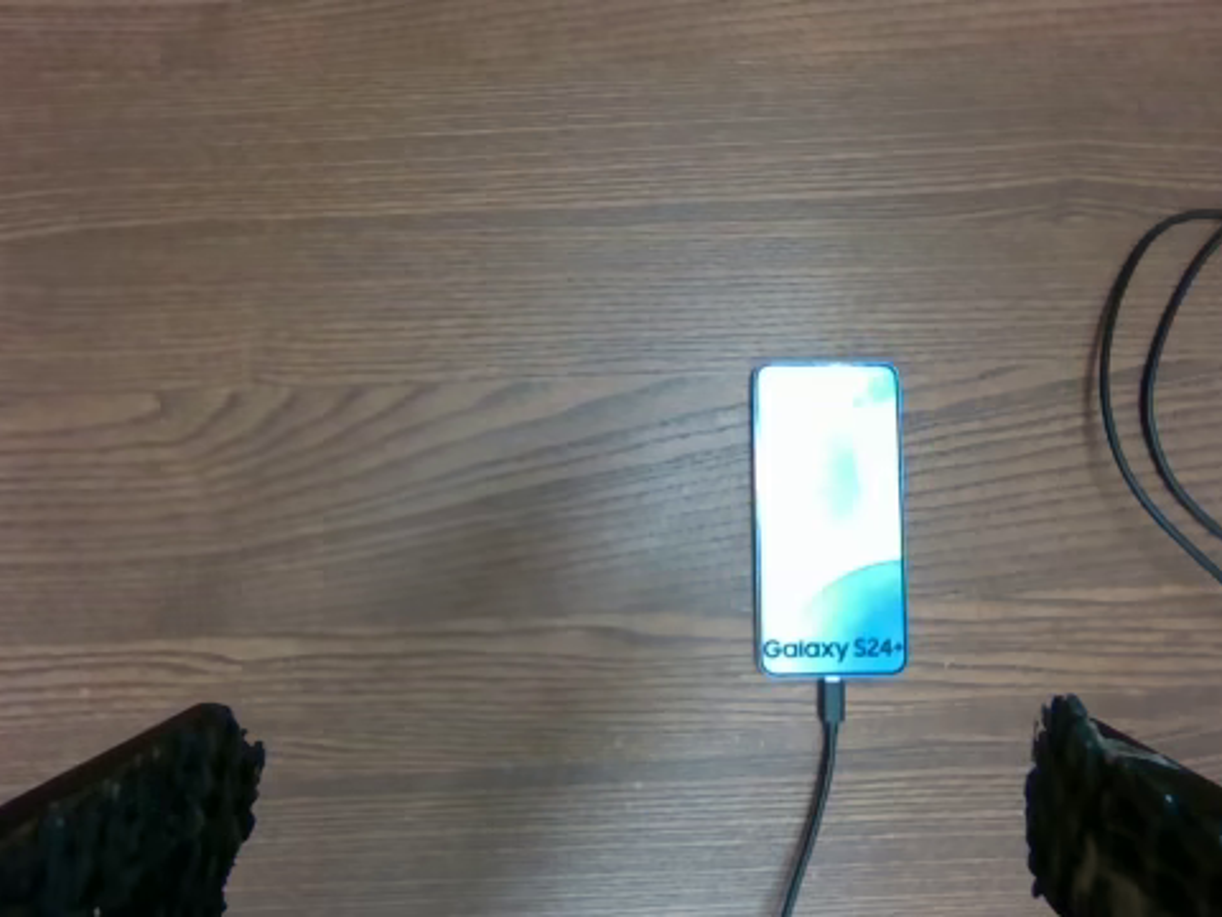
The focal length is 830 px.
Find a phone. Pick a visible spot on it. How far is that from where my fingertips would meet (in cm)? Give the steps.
Where the fingertips would meet: pixel (643, 752), depth: about 9.5 cm
Phone: pixel (828, 416), depth: about 41.9 cm
Forward = object depth - fingertip depth = 41.9 - 9.5 = 32.4 cm
Right of the fingertips: about 9.0 cm
Down from the fingertips: about -5.6 cm
Distance = sqrt(forward^2 + right^2 + down^2) = sqrt(32.4^2 + 9.0^2 + (-5.6)^2) = 34.1 cm
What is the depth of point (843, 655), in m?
0.41
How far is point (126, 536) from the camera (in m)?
0.41
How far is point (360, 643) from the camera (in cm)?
40.9
